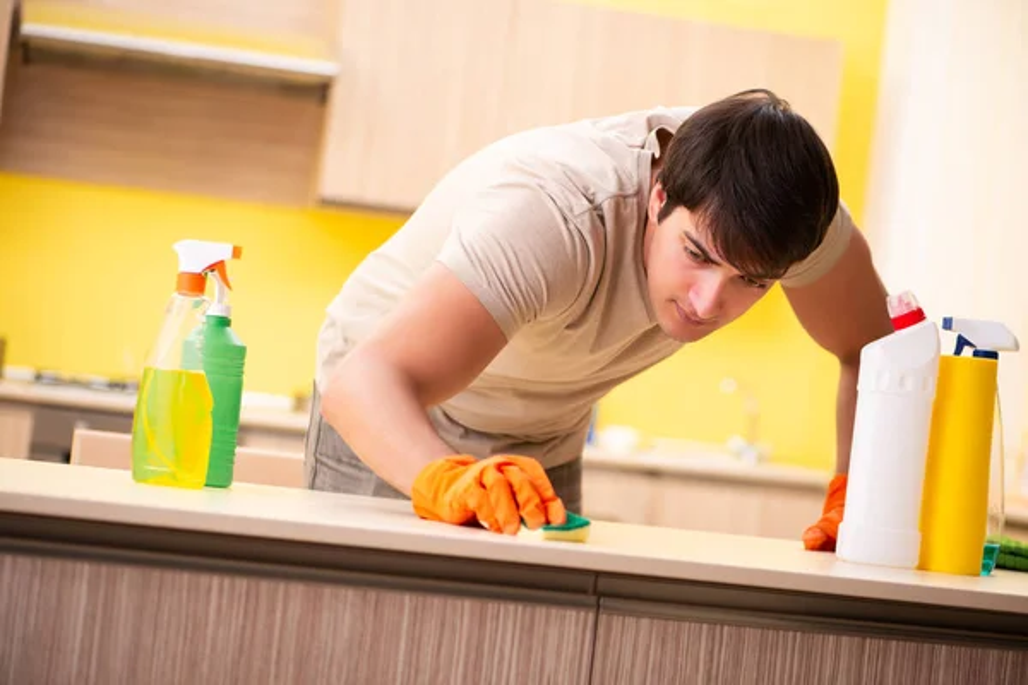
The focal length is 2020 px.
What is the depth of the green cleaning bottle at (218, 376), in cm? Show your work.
Endpoints: (209, 241), (224, 487)
Real size ≈ 25.4 cm
Size in the image = √((224 - 209)² + (487 - 241)²) = 246 px
Depth = focal length × real size / size in the image = 2020 × 25.4 / 246 = 208.6 cm
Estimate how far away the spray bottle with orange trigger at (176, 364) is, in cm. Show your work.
Endpoints: (195, 239), (166, 486)
Real size ≈ 24.6 cm
Size in the image = √((195 - 166)² + (486 - 239)²) = 249 px
Depth = focal length × real size / size in the image = 2020 × 24.6 / 249 = 199.6 cm
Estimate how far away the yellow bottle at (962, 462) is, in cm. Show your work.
Endpoints: (978, 319), (957, 575)
Real size ≈ 25.8 cm
Size in the image = √((978 - 957)² + (575 - 319)²) = 257 px
Depth = focal length × real size / size in the image = 2020 × 25.8 / 257 = 202.8 cm
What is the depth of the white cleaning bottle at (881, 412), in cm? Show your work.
Endpoints: (905, 290), (876, 566)
Real size ≈ 27.6 cm
Size in the image = √((905 - 876)² + (566 - 290)²) = 278 px
Depth = focal length × real size / size in the image = 2020 × 27.6 / 278 = 200.5 cm
